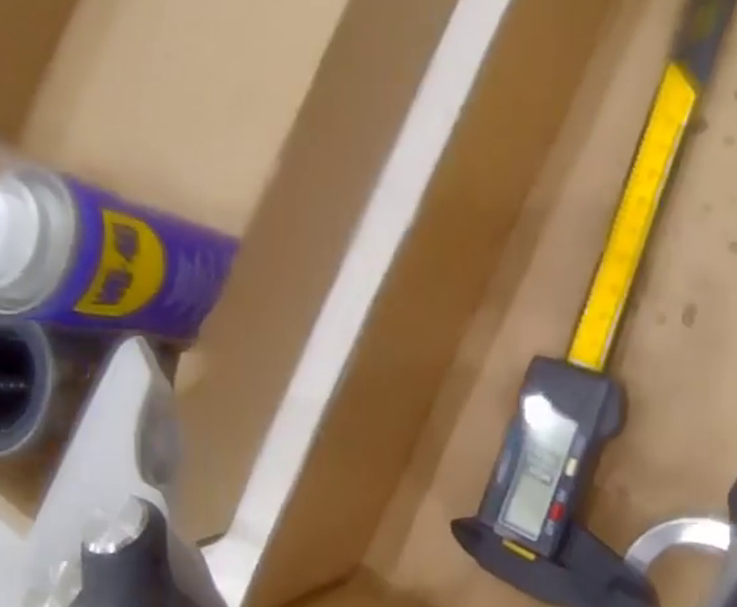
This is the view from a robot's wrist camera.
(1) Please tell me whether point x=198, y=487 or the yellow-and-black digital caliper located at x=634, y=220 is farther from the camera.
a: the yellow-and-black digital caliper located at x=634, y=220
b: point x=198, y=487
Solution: b
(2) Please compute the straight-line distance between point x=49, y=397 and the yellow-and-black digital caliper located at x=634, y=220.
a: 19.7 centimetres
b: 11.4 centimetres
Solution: a
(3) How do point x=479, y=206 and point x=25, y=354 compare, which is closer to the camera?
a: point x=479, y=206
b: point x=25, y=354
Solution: a
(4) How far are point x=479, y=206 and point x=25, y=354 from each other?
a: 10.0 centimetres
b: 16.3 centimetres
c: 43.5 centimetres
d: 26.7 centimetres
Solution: b
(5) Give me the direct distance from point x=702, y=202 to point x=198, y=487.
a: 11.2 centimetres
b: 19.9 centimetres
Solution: b
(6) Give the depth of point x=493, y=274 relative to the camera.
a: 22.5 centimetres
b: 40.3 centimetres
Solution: a
